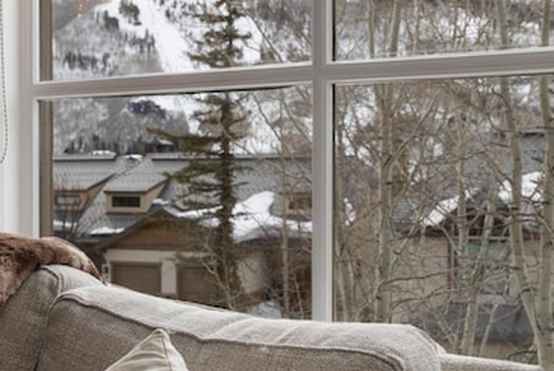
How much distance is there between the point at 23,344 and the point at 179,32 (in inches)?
33.2

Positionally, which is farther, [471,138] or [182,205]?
[182,205]

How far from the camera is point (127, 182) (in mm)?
2034

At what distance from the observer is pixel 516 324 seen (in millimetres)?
1523

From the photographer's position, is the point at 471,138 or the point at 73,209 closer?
the point at 471,138

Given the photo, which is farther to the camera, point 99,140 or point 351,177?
point 99,140

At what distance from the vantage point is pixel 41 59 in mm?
2222

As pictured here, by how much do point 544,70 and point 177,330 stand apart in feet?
2.56

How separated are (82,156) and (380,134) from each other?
0.84m

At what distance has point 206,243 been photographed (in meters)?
1.92

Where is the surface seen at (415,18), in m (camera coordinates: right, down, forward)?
(0.27, -0.32, 1.63)

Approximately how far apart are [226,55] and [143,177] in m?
0.37

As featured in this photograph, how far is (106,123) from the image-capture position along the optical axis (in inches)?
81.5

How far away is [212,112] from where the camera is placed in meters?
1.90

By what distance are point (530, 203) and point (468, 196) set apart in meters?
0.11

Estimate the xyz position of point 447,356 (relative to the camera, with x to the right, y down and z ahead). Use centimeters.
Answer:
(24, 24, 120)

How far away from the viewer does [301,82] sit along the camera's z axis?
1737mm

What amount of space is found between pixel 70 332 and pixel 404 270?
2.16ft

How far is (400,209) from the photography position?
164cm

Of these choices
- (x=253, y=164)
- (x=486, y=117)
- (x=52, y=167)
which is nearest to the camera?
(x=486, y=117)

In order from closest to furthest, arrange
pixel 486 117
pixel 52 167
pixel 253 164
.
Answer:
1. pixel 486 117
2. pixel 253 164
3. pixel 52 167

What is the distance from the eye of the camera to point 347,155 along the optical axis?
1703mm

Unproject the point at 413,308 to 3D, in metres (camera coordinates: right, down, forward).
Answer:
(0.27, 0.24, 1.63)
